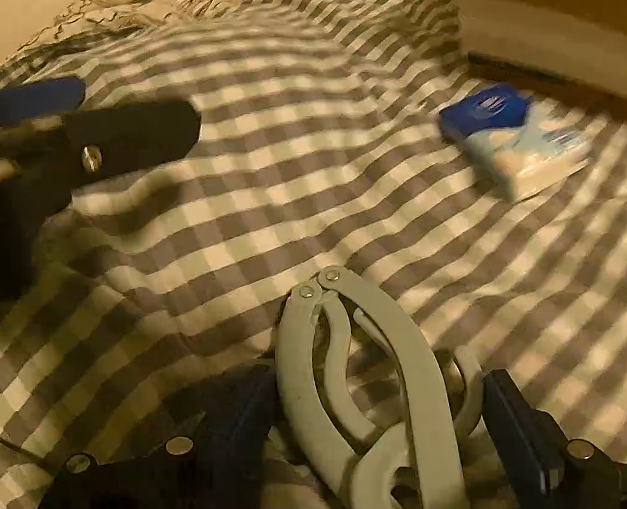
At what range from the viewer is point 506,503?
0.259 feet

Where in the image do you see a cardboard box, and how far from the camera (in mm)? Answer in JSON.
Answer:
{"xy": [611, 14], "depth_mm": 125}

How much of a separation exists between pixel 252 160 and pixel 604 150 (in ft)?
0.62

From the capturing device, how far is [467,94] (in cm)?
22.0

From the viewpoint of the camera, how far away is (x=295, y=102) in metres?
0.18

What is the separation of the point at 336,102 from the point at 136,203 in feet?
0.38

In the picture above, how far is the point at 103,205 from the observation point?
0.13 meters

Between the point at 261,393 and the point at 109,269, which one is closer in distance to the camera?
the point at 261,393

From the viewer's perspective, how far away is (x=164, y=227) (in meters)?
0.14

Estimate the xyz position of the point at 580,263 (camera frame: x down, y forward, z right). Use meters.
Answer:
(0.003, 0.124, 0.107)

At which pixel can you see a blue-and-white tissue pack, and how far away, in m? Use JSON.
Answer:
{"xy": [515, 142], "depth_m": 0.156}

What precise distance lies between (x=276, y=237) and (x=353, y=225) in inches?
1.43

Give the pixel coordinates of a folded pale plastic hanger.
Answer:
(381,414)

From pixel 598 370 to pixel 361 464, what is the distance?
0.09 m

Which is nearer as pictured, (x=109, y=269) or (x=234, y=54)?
(x=109, y=269)

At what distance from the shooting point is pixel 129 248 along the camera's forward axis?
5.18 inches

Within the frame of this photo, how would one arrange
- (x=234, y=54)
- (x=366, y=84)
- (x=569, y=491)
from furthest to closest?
(x=366, y=84), (x=234, y=54), (x=569, y=491)

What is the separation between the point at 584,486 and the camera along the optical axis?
0.05m

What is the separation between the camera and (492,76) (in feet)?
0.73

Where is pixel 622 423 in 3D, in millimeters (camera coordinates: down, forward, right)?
(55, 81, 98)
